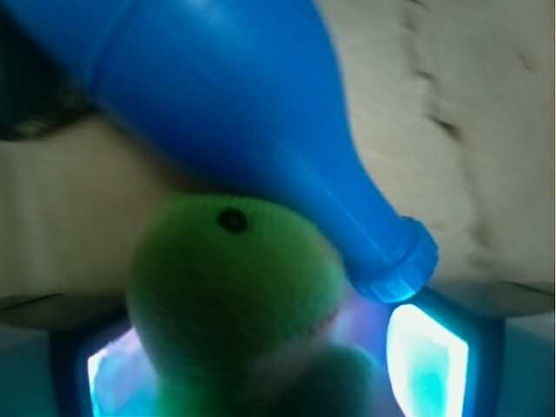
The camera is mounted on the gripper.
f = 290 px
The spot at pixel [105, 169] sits 6cm from the camera.
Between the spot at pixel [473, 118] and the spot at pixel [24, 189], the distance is 10cm.
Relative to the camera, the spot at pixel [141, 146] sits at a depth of 6cm.
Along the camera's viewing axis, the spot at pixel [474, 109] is 5cm out.
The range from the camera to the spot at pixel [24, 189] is 6cm.
